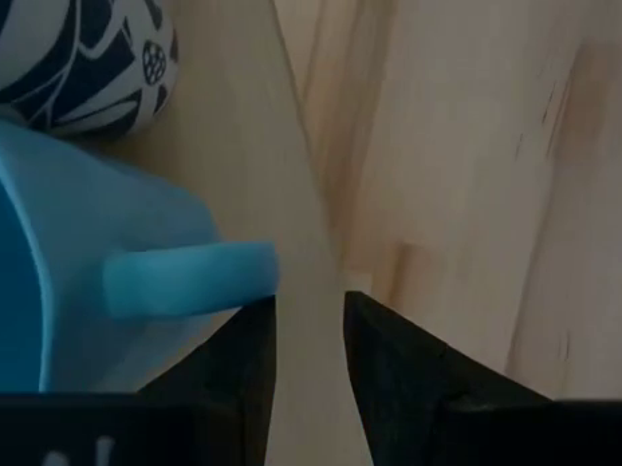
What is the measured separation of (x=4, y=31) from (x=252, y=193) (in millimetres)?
92

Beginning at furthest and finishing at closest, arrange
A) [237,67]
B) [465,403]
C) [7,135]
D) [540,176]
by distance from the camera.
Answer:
[540,176] → [237,67] → [7,135] → [465,403]

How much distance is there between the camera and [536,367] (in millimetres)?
283

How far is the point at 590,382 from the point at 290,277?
226 mm

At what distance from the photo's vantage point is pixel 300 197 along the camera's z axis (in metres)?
0.161

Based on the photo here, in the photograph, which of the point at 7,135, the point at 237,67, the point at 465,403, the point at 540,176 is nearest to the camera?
the point at 465,403

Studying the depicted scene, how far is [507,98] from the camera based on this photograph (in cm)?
28.2

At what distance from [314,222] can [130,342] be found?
3.11 inches

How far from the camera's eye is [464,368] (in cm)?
6.8

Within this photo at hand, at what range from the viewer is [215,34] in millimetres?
165

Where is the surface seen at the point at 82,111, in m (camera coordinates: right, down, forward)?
(-0.071, -0.038, 0.130)

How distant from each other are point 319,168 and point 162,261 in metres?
0.229

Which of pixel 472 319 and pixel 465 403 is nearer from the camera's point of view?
pixel 465 403

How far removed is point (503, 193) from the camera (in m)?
0.284

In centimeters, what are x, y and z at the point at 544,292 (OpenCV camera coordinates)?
(14.6, 3.7, 28.1)

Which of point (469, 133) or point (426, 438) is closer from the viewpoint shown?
point (426, 438)

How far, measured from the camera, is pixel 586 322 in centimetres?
27.7

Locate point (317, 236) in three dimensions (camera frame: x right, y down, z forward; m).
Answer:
(0.002, 0.001, 0.160)

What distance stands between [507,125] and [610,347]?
0.491 feet

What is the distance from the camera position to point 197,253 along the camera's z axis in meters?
0.088

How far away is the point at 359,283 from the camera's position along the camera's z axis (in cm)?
30.3

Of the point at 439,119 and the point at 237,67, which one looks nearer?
the point at 237,67

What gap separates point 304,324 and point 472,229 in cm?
16.9
